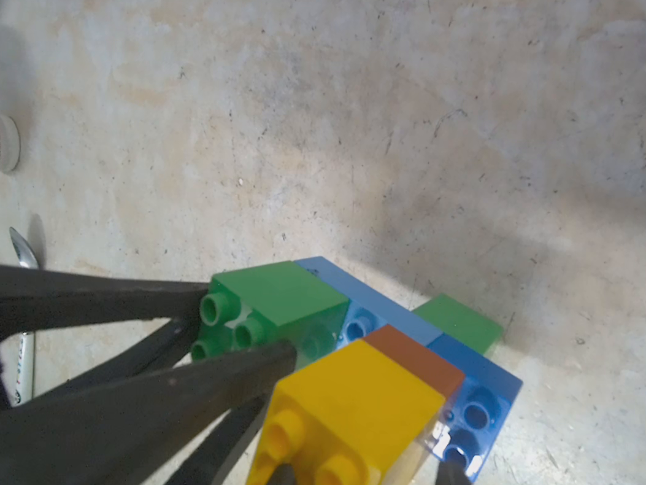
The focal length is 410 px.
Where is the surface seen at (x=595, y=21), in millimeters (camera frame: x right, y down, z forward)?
(107, -80, 147)

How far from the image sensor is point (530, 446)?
175 mm

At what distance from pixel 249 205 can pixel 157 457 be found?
0.20 m

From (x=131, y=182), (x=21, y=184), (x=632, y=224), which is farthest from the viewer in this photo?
(x=21, y=184)

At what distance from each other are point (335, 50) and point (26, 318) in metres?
0.18

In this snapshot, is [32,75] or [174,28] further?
[32,75]

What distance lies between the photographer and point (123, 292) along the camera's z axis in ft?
0.37

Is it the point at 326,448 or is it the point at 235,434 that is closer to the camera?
the point at 326,448

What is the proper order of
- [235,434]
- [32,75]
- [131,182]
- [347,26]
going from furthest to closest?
[32,75], [131,182], [347,26], [235,434]

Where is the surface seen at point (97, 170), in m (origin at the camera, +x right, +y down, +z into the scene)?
(-0.184, -0.056, 0.368)

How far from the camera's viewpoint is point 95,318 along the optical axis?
0.11 metres

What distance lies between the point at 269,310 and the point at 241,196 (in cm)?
15.5

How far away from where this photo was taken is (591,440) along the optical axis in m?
0.16

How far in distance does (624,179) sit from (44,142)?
0.46m

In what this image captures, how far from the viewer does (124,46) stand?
12.97 inches

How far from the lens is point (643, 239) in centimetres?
14.4

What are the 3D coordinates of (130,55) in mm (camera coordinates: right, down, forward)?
(-141, -130, 326)

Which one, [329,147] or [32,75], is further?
[32,75]

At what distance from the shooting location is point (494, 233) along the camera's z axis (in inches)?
6.97

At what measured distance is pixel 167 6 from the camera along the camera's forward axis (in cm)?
29.7

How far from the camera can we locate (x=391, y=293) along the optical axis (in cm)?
21.1

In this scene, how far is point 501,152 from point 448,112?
3.1 centimetres

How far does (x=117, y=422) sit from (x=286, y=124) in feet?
0.63
